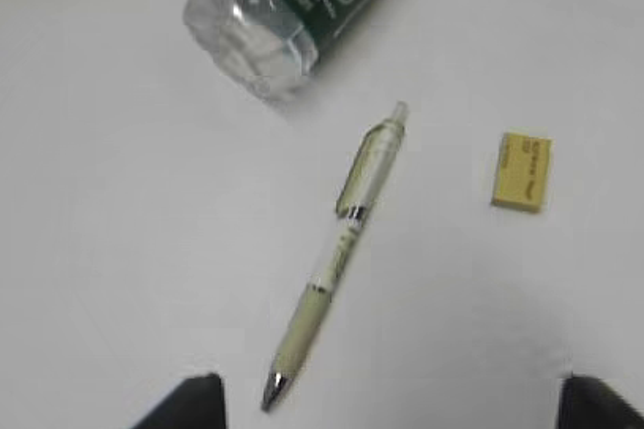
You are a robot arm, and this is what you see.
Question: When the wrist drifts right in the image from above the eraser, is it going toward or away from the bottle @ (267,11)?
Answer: away from

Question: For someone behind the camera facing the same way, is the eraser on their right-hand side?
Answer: yes

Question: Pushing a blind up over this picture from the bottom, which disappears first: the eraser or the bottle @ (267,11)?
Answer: the eraser

